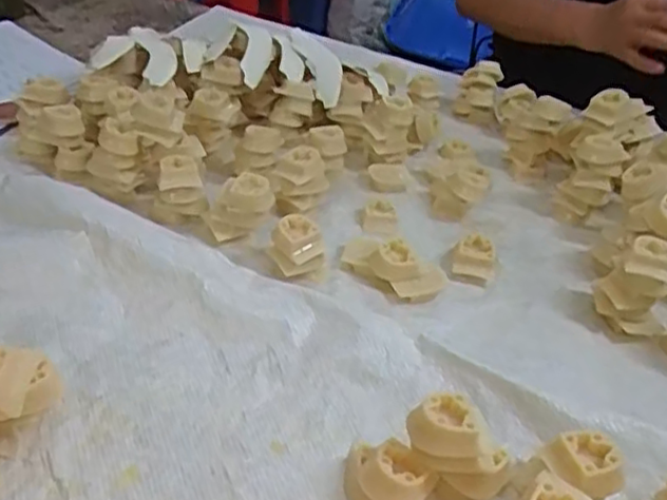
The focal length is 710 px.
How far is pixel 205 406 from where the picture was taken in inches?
18.24

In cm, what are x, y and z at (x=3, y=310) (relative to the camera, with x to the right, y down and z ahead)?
(-23.5, 4.3, 49.4)

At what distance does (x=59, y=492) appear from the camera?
39.0 cm

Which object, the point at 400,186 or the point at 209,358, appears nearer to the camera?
the point at 209,358

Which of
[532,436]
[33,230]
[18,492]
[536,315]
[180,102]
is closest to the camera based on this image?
[18,492]

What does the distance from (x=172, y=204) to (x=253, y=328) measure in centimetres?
15.5

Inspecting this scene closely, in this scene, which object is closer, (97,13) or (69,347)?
(69,347)

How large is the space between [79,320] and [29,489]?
0.14 metres

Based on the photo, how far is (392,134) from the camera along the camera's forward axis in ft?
2.46

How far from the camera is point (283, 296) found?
0.53m

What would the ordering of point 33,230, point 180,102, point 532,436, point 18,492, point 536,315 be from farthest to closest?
point 180,102, point 536,315, point 33,230, point 532,436, point 18,492

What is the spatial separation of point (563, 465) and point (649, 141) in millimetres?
492

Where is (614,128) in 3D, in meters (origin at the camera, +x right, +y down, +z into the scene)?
(0.286, -0.124, 0.738)

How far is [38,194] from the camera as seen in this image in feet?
1.84

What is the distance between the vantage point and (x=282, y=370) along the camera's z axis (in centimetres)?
49.6

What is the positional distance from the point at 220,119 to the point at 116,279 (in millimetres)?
247

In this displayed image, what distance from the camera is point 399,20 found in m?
2.65

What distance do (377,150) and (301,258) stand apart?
23.5 cm

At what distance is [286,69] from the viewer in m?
0.80

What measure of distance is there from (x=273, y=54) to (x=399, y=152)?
186mm

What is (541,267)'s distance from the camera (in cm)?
65.6

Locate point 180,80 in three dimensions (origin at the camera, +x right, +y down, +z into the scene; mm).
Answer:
(-167, -186, 767)
